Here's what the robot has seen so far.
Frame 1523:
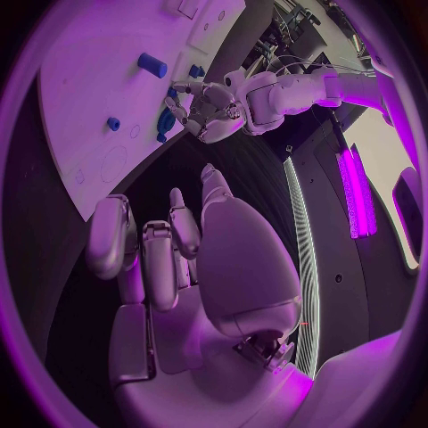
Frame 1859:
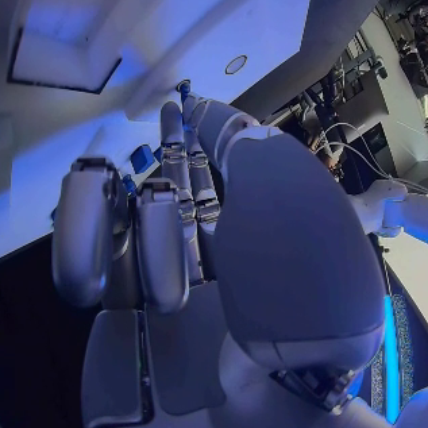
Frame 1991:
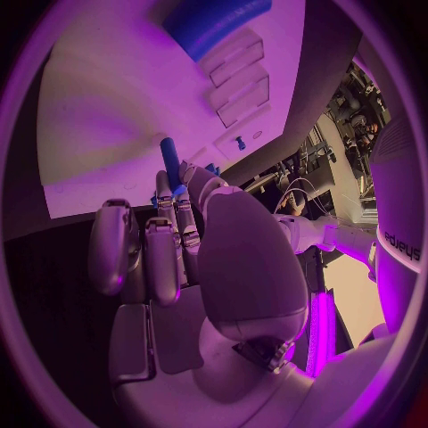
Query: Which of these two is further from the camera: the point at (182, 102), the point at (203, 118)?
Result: point at (203, 118)
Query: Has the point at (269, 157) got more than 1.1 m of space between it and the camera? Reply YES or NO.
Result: NO
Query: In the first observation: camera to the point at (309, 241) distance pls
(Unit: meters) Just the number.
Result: 1.63
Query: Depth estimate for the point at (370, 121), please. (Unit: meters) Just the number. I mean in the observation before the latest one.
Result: 1.00
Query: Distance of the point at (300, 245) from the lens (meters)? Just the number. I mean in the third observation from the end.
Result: 1.66
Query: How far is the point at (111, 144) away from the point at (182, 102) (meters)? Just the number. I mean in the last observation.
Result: 0.09
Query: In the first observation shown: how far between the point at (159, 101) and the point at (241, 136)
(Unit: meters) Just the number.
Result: 1.75
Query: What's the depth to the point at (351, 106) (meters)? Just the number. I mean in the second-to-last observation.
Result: 1.04
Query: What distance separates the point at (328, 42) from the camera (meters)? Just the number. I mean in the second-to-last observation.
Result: 0.21
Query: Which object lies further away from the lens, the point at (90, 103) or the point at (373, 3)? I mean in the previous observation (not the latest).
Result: point at (373, 3)
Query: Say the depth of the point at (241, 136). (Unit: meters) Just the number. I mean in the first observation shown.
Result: 1.65
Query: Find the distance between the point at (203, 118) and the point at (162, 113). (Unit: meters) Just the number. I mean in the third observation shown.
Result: 0.06
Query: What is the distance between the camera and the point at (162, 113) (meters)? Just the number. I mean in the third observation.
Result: 0.11
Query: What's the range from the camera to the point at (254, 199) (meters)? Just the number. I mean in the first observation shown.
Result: 1.22
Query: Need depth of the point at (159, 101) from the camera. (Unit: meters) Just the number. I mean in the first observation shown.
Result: 0.19
